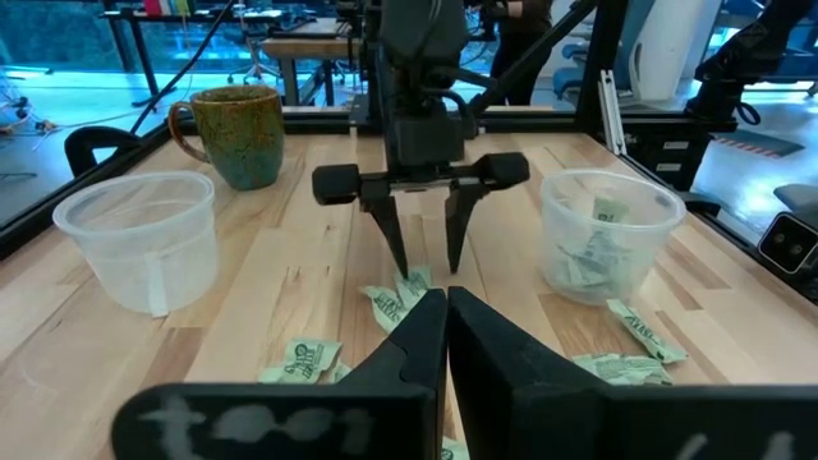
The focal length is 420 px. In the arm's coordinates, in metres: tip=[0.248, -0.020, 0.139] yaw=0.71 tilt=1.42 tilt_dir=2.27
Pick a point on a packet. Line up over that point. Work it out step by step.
Packet: at (398, 300)
Spot straight below the gripper: below the picture
Offset right in the picture ≈ -0.018 m
Offset up in the picture ≈ 0.194 m
Picture right, in the arm's axes = (cos(yaw), sin(yaw)) = (cos(0.71), sin(0.71)) = (0.758, 0.652)
Picture up, in the arm's axes = (-sin(yaw), cos(yaw)) = (-0.652, 0.758)
Move = offset right · picture right + offset up · picture up = -0.018 · (0.758, 0.652) + 0.194 · (-0.652, 0.758) = (-0.140, 0.135) m
New position = tip + move = (0.248, -0.020) + (-0.140, 0.135) = (0.108, 0.115) m
Length of the move = √((-0.140)² + 0.135²) = 0.194 m
Lined up before the move (within 0.02 m)? 0.194 ≥ 0.02, so no
